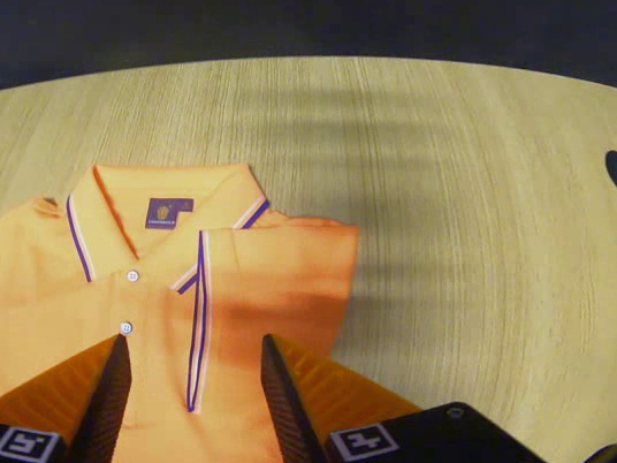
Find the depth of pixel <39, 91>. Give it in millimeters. approximately 332 mm
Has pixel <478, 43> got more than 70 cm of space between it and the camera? nope
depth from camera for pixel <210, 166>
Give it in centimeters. approximately 28.3 cm
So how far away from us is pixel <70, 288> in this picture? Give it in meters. approximately 0.235 m
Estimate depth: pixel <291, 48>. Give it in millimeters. approximately 326 mm
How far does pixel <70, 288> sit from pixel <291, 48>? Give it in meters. approximately 0.320 m
